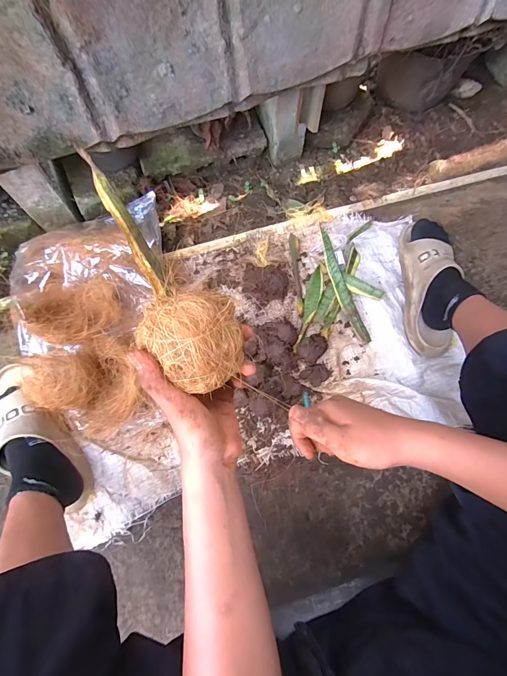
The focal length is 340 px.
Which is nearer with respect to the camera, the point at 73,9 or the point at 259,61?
the point at 73,9

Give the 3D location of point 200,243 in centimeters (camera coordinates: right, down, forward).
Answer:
(-11.9, -21.3, 77.6)

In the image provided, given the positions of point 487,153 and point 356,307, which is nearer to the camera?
point 356,307

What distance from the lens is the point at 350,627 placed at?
402 millimetres

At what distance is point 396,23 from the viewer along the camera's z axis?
51.3 cm

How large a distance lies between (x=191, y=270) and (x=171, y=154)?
10.48 inches

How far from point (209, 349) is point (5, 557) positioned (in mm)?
398

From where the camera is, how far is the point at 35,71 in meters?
0.419

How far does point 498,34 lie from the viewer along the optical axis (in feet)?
2.226

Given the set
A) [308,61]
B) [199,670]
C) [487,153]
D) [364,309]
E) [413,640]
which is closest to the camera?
[199,670]

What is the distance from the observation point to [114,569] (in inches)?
23.57

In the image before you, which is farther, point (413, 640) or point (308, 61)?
point (308, 61)

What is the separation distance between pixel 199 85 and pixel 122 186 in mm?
320

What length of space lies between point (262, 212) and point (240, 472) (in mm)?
568

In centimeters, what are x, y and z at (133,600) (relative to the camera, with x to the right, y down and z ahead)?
(-20.4, 44.7, 58.6)

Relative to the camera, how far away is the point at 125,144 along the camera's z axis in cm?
54.5

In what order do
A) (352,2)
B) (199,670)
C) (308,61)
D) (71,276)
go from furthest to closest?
1. (71,276)
2. (308,61)
3. (352,2)
4. (199,670)

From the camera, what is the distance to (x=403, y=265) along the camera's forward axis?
0.739 metres

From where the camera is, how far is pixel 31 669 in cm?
29.5

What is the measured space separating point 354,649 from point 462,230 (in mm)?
810

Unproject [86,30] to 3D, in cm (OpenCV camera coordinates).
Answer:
(-19.4, -35.7, 39.9)

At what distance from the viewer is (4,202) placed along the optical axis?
0.733 meters

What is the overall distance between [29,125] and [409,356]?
737 millimetres
